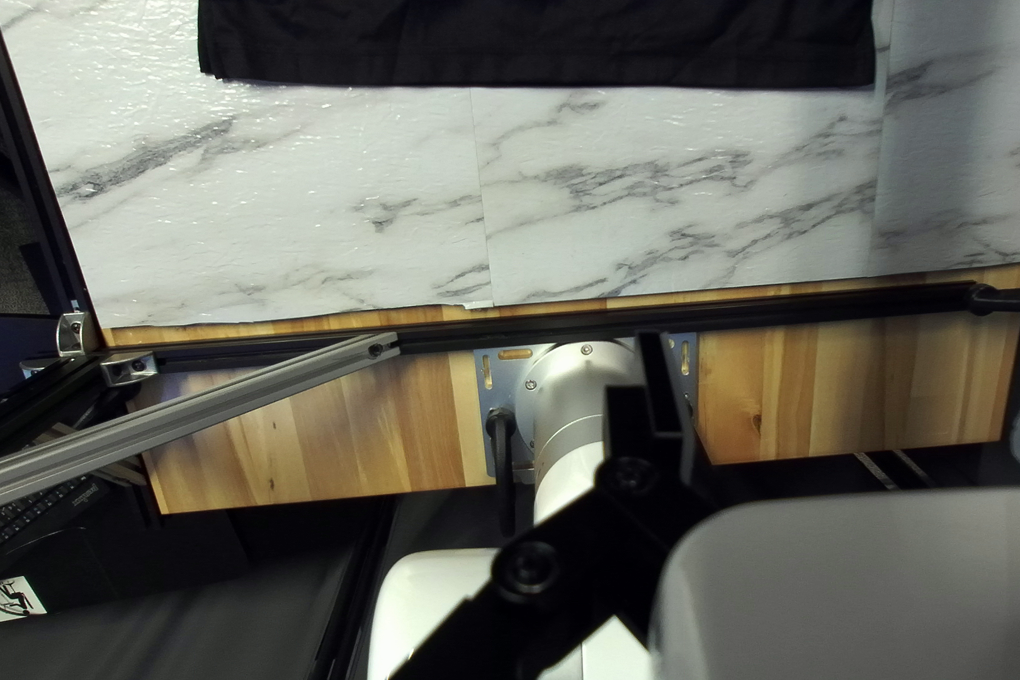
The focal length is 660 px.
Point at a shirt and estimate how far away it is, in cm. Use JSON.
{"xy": [541, 45], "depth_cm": 46.8}
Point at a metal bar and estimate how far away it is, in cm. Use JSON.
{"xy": [201, 415], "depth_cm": 42.6}
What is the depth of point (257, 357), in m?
0.53
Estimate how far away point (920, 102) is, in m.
0.50
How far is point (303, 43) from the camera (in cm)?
45.6
